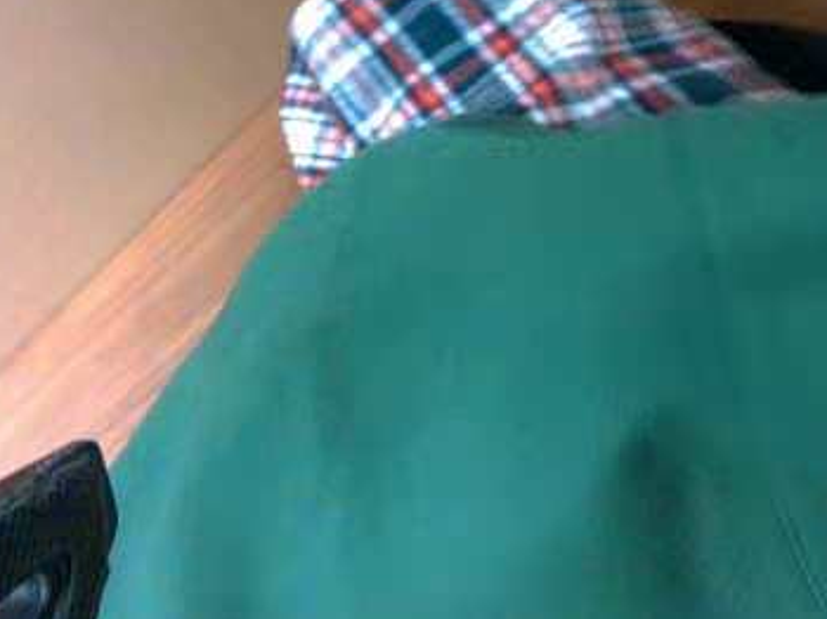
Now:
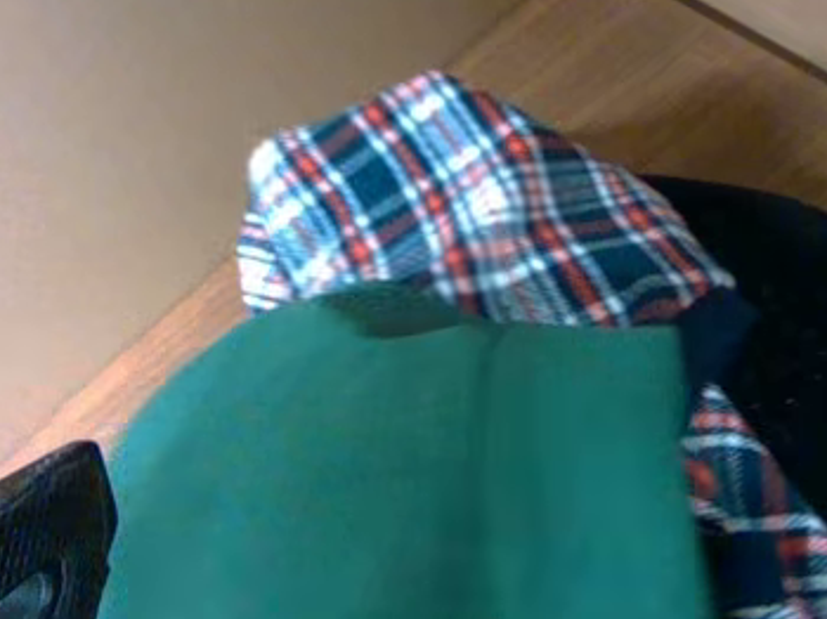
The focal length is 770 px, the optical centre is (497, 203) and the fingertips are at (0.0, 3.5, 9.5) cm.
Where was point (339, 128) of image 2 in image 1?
out of view
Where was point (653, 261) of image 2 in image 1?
[730, 84]
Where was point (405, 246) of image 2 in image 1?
[477, 87]
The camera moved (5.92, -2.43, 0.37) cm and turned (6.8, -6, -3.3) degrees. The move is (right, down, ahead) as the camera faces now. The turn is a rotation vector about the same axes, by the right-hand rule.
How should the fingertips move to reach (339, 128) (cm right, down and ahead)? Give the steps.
In image 1: out of view, so can't triangulate
Depth ≈ 31.4 cm
Right of the camera = (x - centre x) · depth / focal length = (339 - 497) · 31.4 / 770 = -6.4 cm
Down from the camera = (y - centre y) · depth / focal length = (128 - 203) · 31.4 / 770 = -3.1 cm
From the fingertips = (right, down, depth) - fingertips = (-6.4, -3.1, 31.4) - (0.0, 3.5, 9.5) = (-6.4, -6.6, 21.9) cm
Between the fingers? no
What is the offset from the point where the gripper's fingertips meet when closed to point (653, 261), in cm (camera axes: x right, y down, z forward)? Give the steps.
In image 1: (730, 84)
Lens distortion: small
Corrected for the turn = (730, 84) rotated by (-6.8, 6, 3.3) degrees = (822, 190)
Disparity in x = 822 - 653 = 169 px
Pixels from centre = 822 - 497 = 325 px
Depth = (focal length · move right - pixels from centre · move ahead) / disparity = (770 · 5.92 - 325 · 0.37) / 169 = (4558.4 - 120.25) / 169 = 4438.15 / 169 = 26.3 cm
Right of the camera = (x - centre x) · depth / focal length = (653 - 497) · 26.3 / 770 = 5.3 cm
Down from the camera = (y - centre y) · depth / focal length = (261 - 203) · 26.3 / 770 = 2.0 cm
From the fingertips = (right, down, depth) - fingertips = (5.3, 2.0, 26.3) - (0.0, 3.5, 9.5) = (5.3, -1.5, 16.8) cm
Between the fingers? no
